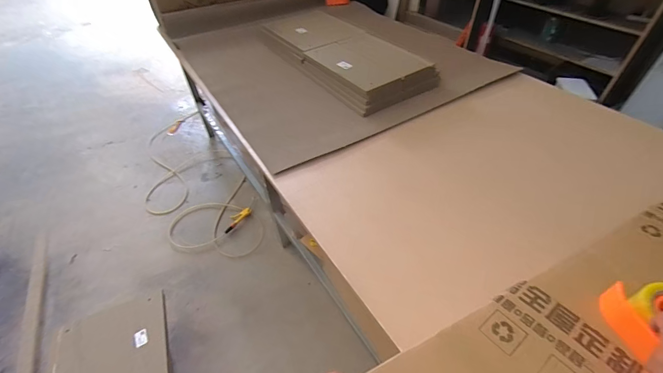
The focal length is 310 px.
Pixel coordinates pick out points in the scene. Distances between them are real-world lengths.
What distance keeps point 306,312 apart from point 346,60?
46.28 inches

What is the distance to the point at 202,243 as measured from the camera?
1703 millimetres

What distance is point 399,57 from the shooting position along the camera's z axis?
4.008 feet

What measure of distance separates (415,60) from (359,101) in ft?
0.940

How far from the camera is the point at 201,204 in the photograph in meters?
1.900

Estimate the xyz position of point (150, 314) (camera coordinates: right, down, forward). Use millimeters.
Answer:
(-732, 518, 1268)

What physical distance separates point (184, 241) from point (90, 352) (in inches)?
24.22

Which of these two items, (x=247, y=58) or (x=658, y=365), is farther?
(x=247, y=58)

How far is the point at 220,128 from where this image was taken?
1.925 meters

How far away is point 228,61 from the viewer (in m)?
1.544

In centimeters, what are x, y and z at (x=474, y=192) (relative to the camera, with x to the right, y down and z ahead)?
(42.8, 1.9, 94.0)

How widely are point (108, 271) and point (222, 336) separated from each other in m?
0.732

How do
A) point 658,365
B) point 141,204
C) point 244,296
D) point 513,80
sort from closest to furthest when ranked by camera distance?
1. point 658,365
2. point 513,80
3. point 244,296
4. point 141,204

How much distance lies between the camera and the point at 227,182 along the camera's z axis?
203.1 centimetres

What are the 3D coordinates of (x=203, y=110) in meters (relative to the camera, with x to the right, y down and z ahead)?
(-0.873, -0.522, 2.137)

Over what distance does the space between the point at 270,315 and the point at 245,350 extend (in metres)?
0.178

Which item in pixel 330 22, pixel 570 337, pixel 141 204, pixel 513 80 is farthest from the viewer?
pixel 141 204

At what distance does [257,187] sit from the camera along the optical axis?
1533mm

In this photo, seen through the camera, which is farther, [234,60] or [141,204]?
[141,204]

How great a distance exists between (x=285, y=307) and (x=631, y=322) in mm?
1309

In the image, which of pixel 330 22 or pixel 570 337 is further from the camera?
pixel 330 22

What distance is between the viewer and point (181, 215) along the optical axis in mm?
1841

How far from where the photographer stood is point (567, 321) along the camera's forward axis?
54.3cm
